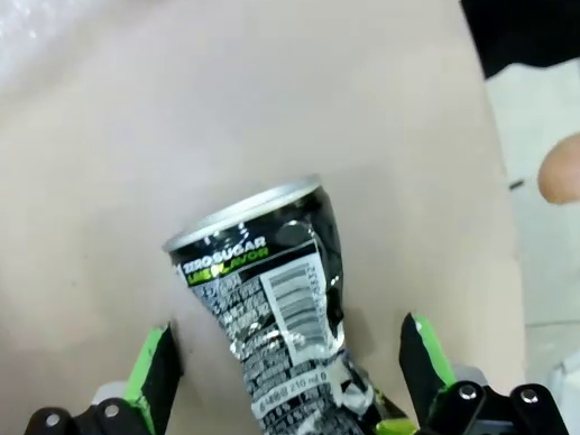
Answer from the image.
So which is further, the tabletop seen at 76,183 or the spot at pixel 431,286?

The spot at pixel 431,286 is the more distant one.

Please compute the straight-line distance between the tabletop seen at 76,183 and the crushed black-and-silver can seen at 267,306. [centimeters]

That's roughly 8.6 cm.

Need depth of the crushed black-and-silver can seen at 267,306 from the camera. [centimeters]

I'd say 10.7 cm.

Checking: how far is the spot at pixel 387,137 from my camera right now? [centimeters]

About 15.1 cm from the camera.

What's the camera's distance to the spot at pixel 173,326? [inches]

The camera is 5.7 in from the spot at pixel 173,326.

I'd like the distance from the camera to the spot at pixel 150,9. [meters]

The spot at pixel 150,9 sits about 0.135 m away.

